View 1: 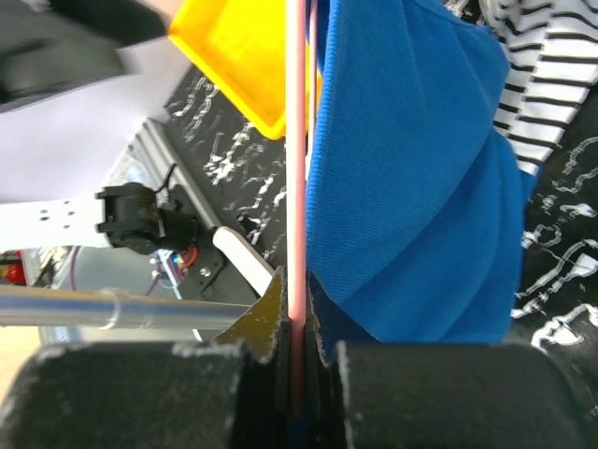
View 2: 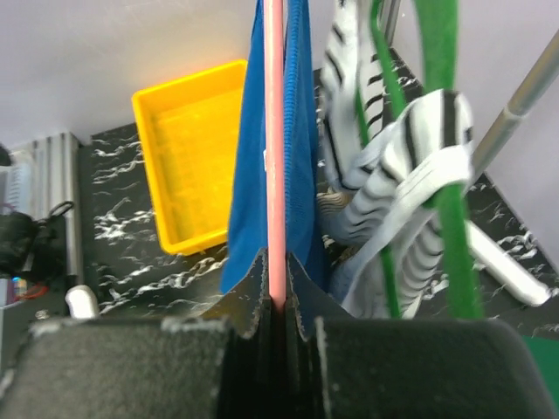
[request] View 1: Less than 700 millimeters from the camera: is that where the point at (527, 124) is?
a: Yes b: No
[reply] a: Yes
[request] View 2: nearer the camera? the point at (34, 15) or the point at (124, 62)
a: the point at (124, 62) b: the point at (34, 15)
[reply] b: the point at (34, 15)
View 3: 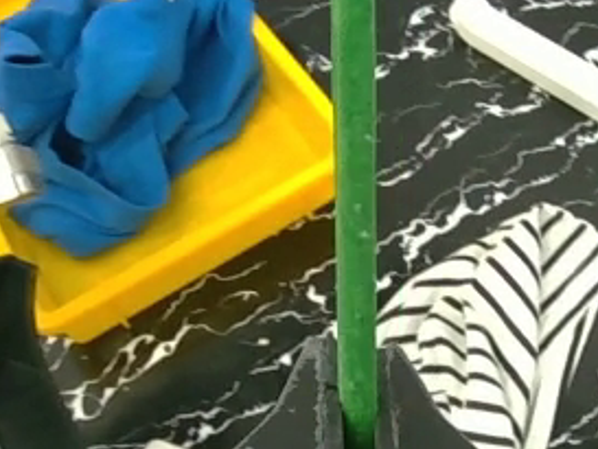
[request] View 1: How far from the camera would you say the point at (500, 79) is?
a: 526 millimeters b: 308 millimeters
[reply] b: 308 millimeters
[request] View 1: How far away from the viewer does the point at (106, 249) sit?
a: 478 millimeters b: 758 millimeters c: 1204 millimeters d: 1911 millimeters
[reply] b: 758 millimeters
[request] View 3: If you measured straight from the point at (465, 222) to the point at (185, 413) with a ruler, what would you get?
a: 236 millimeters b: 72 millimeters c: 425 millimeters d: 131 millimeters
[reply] a: 236 millimeters
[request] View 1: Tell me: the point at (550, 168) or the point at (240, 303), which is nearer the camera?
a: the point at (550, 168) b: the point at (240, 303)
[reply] a: the point at (550, 168)
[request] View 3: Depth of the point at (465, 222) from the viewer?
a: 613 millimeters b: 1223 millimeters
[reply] a: 613 millimeters
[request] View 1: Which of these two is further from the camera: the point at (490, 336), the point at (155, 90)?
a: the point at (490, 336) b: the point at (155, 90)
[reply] b: the point at (155, 90)
